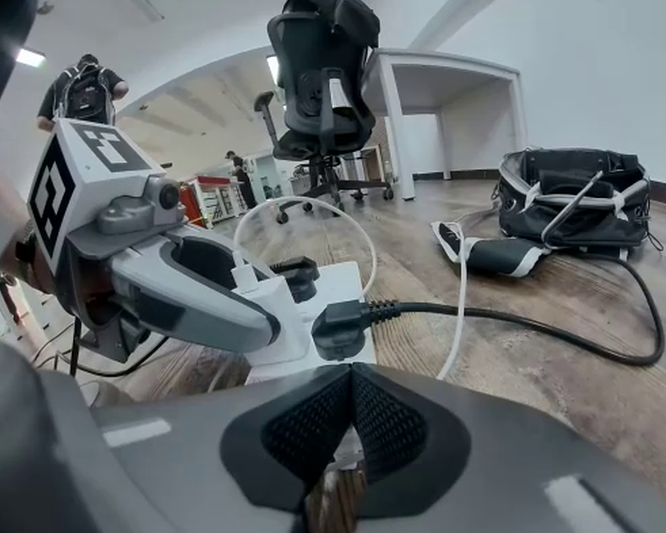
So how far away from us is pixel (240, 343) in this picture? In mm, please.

The depth is 107 mm.

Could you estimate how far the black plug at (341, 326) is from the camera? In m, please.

The depth is 0.126 m.

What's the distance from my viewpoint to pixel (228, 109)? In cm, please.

The depth is 457.2 cm.

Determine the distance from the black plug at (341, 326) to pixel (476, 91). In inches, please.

Straight line: 78.9 in.

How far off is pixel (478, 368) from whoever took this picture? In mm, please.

It's 116 mm away.

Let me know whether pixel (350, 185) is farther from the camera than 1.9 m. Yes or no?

no

